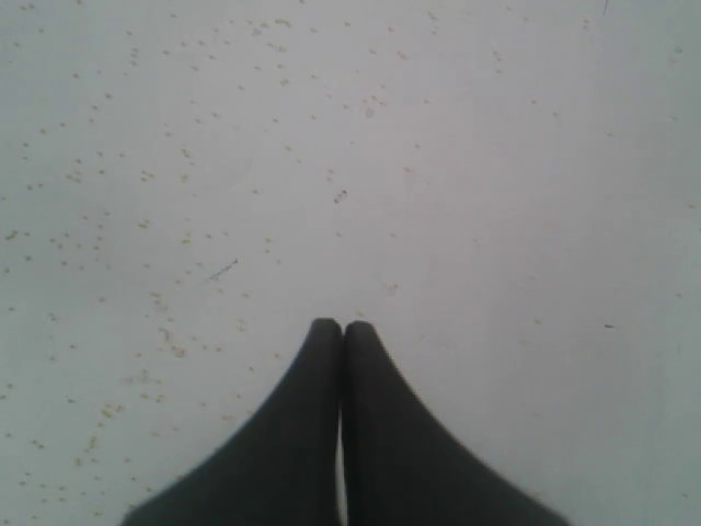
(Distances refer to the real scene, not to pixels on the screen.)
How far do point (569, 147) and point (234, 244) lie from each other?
0.556 ft

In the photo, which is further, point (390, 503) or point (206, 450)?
point (206, 450)

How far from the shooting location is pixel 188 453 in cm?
24.6

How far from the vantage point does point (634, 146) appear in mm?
269

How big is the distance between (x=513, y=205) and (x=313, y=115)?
0.11 meters

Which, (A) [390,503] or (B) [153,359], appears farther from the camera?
(B) [153,359]

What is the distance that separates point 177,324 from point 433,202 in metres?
0.13

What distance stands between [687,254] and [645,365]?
5.8 centimetres

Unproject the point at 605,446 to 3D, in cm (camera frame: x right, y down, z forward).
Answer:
(12.0, 9.8, 25.7)

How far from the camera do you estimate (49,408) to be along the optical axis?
24.4 centimetres

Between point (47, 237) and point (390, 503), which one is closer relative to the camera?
point (390, 503)

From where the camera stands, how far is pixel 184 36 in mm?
261

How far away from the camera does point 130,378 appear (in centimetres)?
24.7

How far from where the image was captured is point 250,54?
262 millimetres

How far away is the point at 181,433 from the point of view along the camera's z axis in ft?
0.81

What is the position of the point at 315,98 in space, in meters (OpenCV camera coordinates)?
(-0.016, -0.069, 0.262)

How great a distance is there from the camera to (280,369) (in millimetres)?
251

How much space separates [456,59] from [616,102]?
0.270ft

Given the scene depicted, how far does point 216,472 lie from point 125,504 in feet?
0.70

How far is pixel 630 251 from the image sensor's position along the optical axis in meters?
0.27

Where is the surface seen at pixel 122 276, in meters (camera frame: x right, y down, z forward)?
(-0.105, 0.017, 0.250)
